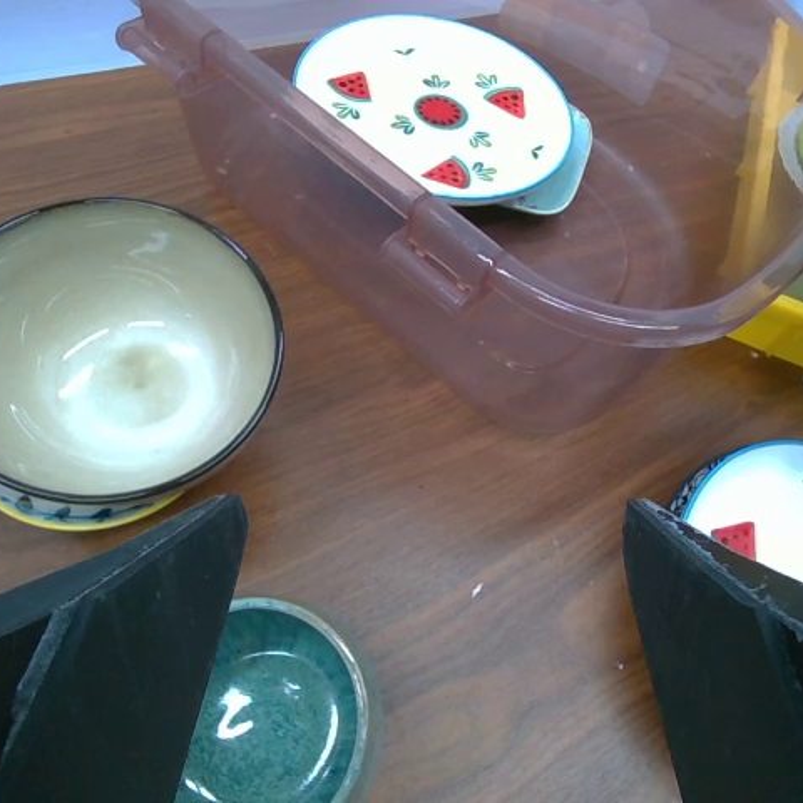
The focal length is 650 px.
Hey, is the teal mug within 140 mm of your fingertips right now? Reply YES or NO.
NO.
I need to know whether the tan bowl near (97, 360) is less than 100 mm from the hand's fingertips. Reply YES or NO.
NO.
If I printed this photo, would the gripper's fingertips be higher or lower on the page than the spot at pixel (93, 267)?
Lower.
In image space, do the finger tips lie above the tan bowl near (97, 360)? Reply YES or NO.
NO.
